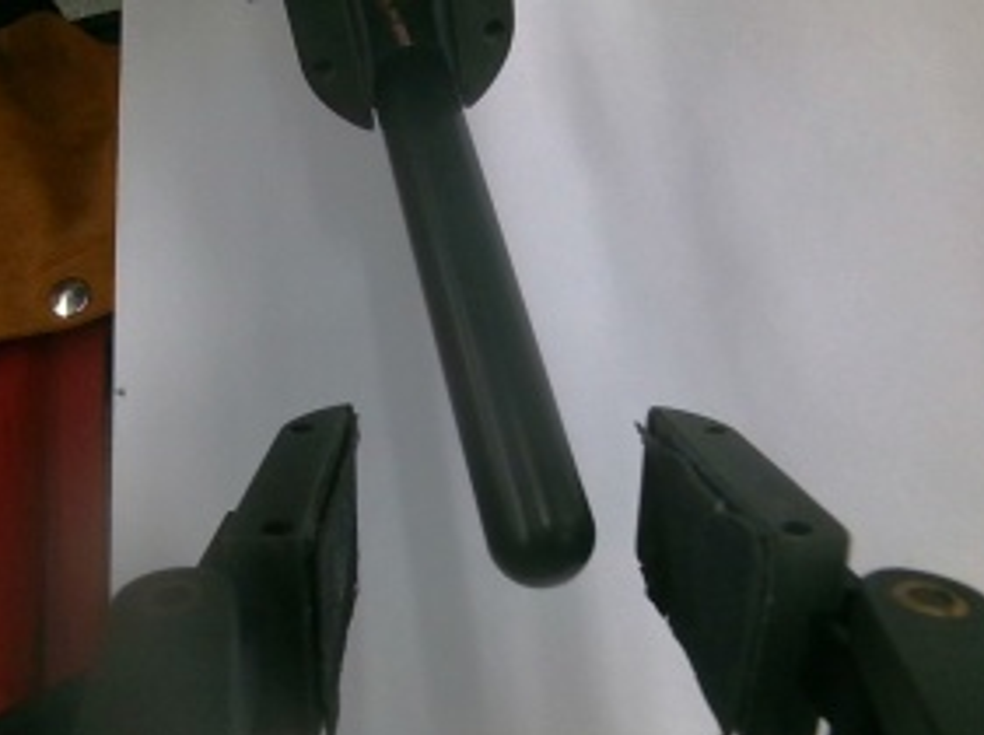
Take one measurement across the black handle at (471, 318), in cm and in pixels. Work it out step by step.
Actual span ≈ 1.1 cm
Opposite edges: (435, 328), (523, 305)
Span in pixels = √((523 − 435)² + (328 − 305)²) = 91 px
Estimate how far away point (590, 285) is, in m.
0.174
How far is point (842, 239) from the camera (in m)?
0.166
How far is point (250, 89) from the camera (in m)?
0.194
